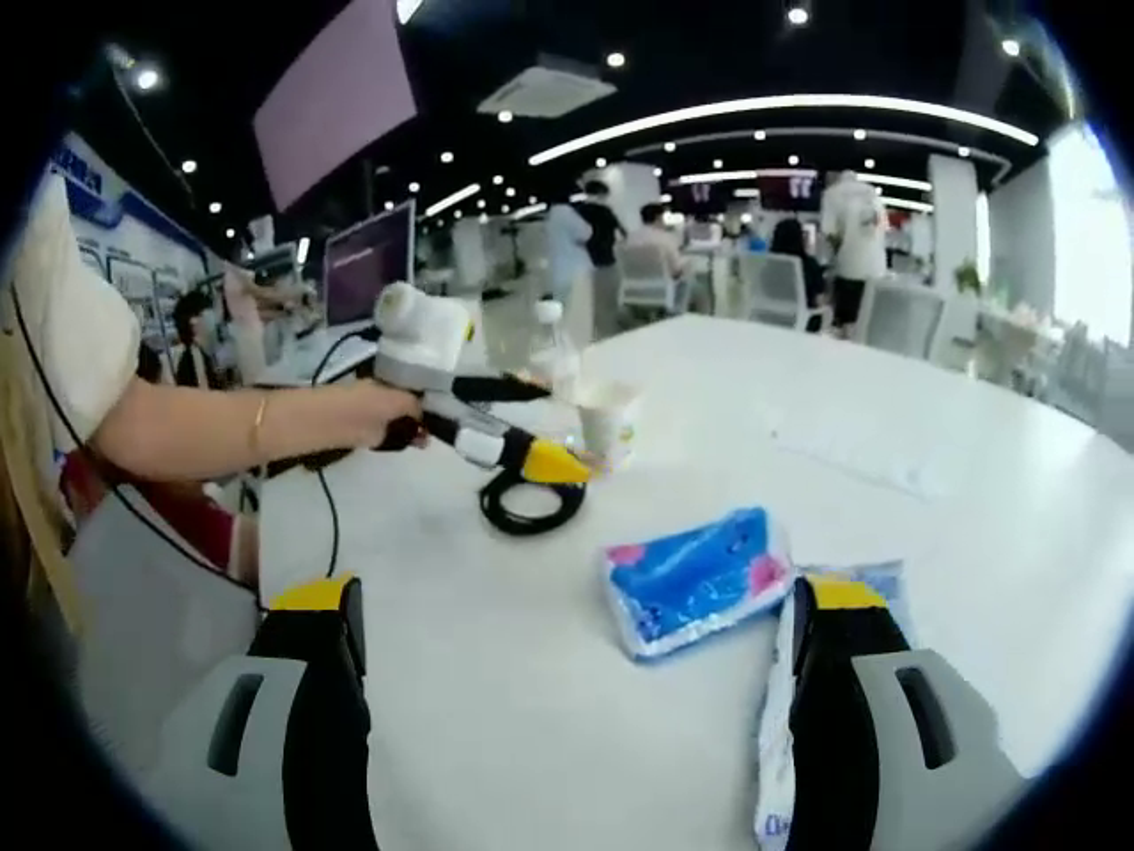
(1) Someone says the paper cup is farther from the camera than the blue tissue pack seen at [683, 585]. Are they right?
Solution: yes
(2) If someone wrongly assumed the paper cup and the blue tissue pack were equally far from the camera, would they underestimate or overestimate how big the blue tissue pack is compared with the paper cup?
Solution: overestimate
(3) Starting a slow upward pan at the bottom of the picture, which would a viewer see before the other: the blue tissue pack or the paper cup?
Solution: the blue tissue pack
